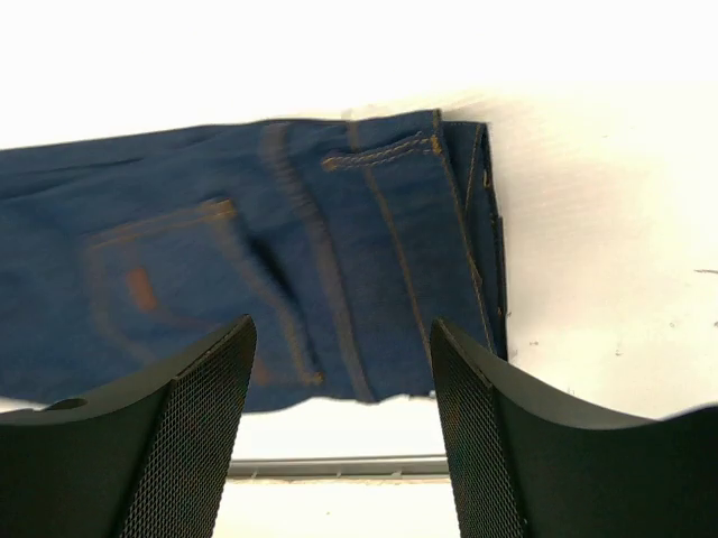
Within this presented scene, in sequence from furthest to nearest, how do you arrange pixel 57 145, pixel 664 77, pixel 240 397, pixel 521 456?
pixel 57 145
pixel 664 77
pixel 240 397
pixel 521 456

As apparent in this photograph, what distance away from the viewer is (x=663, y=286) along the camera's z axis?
0.25 metres

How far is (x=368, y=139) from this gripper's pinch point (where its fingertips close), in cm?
10.1

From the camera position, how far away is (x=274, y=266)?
0.28 meters

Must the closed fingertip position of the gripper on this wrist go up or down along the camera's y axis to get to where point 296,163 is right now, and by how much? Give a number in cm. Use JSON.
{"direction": "up", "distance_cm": 7.4}

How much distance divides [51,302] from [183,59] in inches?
8.83

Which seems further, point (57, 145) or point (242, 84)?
point (57, 145)

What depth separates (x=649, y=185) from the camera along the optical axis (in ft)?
0.73

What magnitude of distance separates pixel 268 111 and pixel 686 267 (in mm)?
246

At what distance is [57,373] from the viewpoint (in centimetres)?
37.2

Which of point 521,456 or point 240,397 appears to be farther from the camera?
point 240,397

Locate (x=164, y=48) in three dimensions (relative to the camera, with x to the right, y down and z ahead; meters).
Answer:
(-0.106, -0.124, 0.237)

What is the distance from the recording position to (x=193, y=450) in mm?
97

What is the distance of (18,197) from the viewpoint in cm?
30.2

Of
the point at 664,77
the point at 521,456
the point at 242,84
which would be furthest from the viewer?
the point at 242,84

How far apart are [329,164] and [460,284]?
0.329 ft

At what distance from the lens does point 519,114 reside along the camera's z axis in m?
0.22

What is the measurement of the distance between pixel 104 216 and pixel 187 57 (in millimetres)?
114

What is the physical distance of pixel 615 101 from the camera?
205mm

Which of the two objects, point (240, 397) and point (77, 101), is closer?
point (240, 397)

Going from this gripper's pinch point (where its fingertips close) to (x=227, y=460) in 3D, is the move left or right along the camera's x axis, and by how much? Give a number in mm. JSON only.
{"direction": "left", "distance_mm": 31}

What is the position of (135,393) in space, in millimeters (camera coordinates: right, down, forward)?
(-42, 22, 82)

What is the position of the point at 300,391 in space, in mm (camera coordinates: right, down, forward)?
(-44, 86, 325)

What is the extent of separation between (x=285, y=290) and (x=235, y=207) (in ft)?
0.22

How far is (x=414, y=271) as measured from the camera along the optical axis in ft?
0.84

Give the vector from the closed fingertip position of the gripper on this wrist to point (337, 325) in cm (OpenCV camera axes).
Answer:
(-0.8, 1.6, 13.9)

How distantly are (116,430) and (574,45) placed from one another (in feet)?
0.74
